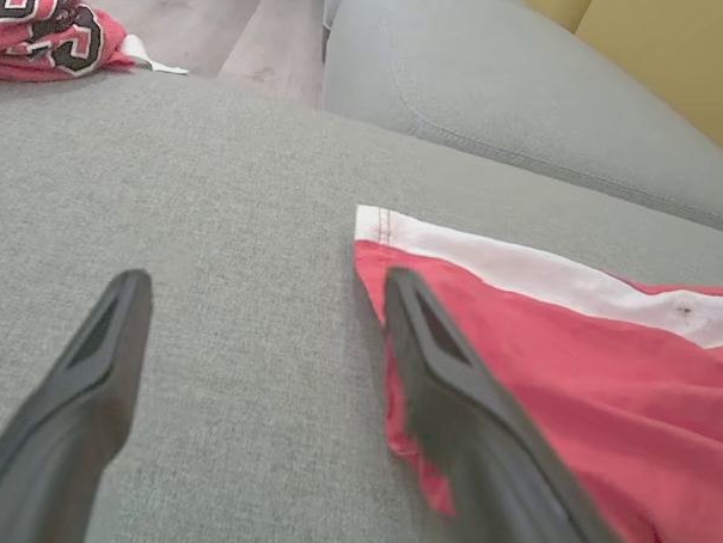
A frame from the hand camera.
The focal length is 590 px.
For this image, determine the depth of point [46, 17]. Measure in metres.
Around 0.318 metres.
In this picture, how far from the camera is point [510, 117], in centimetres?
Around 69.9 centimetres.
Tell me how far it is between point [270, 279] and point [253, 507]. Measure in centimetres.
Around 10.3 centimetres.
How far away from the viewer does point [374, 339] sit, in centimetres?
Around 25.1 centimetres.
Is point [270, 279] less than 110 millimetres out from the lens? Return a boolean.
False
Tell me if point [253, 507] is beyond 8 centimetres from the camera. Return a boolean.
True
